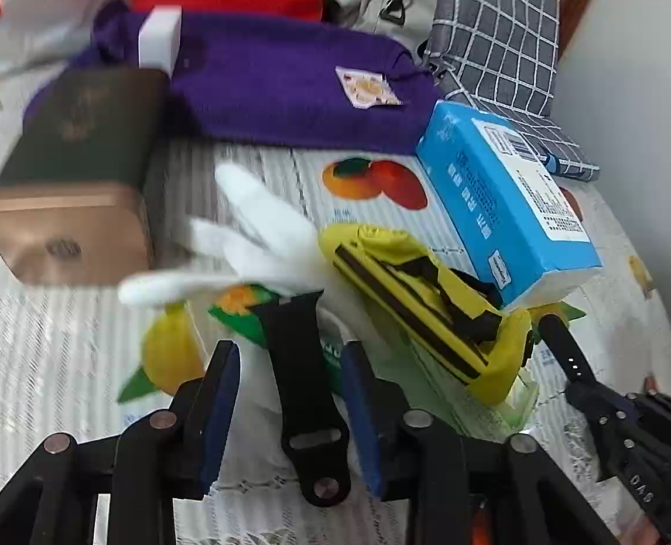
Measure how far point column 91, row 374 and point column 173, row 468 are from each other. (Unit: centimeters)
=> 10.6 centimeters
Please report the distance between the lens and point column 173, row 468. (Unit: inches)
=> 2.3 inches
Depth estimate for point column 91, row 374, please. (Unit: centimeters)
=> 13.0 centimeters
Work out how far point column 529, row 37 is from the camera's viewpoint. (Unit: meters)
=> 0.385 meters
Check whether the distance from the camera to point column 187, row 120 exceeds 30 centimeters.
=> no
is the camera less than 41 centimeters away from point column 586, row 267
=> yes
